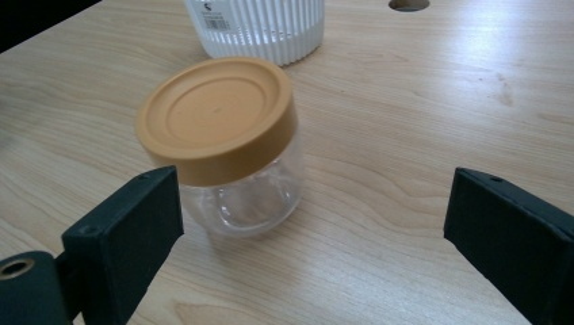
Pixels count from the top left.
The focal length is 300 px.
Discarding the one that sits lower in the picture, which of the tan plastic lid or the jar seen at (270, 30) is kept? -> The jar
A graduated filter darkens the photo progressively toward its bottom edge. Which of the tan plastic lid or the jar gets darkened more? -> The tan plastic lid
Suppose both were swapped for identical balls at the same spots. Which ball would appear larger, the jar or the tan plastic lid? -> The tan plastic lid
